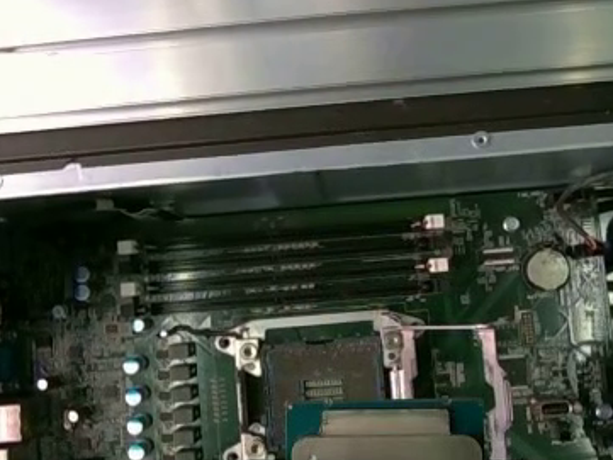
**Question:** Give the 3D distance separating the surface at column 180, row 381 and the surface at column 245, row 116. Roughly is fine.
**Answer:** About 0.18 m.

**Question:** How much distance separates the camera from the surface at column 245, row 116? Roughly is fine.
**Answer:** About 0.19 m.

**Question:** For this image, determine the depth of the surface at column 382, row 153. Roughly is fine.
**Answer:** About 0.19 m.

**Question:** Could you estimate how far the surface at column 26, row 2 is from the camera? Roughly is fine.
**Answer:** About 0.37 m.

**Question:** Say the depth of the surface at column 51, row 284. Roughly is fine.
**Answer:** About 0.34 m.

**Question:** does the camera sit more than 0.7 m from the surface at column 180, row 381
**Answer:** No.

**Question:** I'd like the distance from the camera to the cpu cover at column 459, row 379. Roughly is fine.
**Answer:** About 0.32 m.

